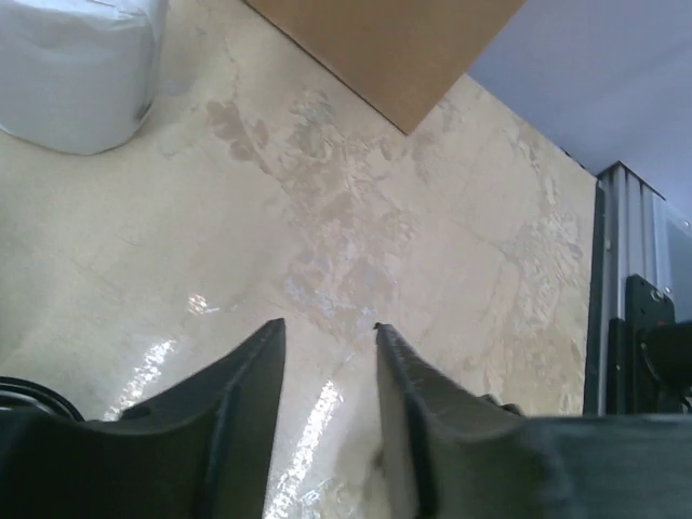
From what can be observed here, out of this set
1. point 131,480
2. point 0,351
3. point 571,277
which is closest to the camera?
point 131,480

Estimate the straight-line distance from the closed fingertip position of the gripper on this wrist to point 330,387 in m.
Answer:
0.15

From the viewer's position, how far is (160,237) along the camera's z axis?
10.74 inches

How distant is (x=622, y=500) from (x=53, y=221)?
0.30 metres

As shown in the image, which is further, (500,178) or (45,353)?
(500,178)

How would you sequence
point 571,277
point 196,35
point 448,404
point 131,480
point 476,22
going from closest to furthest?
point 131,480
point 448,404
point 476,22
point 196,35
point 571,277

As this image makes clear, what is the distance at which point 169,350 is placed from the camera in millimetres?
249

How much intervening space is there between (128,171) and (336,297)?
0.17 metres

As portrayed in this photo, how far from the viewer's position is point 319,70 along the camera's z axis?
404 millimetres

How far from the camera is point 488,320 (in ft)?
1.23

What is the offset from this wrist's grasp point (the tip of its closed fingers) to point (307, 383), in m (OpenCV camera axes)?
(-0.022, 0.055, 0.130)

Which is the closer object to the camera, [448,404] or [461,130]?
[448,404]

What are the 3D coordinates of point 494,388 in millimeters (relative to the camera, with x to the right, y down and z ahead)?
(117, 104, 346)

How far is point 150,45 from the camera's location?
225 mm

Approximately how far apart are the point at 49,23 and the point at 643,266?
0.61 m

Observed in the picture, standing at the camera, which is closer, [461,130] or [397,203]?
[397,203]

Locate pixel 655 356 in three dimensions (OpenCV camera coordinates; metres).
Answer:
(0.305, 0.094, 0.420)

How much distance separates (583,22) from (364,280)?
0.41 metres

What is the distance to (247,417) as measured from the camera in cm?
9.1

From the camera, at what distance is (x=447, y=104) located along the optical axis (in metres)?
0.48

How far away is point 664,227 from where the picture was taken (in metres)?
0.58

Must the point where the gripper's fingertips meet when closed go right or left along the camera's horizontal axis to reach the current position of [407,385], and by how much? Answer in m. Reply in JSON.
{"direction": "right", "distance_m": 0.020}

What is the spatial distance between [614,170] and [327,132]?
461 mm

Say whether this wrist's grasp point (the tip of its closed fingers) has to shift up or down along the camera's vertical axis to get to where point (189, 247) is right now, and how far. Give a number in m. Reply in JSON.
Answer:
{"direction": "up", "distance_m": 0.035}

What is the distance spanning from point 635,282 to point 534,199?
15.3 cm

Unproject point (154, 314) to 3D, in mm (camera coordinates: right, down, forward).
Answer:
(-120, 31, 253)

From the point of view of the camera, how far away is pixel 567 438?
3.3 cm
